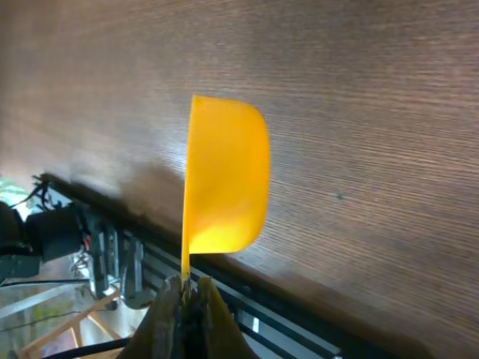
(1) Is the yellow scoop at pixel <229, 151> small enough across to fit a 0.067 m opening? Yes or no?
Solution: Yes
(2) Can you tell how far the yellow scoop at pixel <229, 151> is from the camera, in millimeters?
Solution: About 115 mm
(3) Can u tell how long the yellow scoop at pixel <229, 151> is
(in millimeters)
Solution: About 53 mm
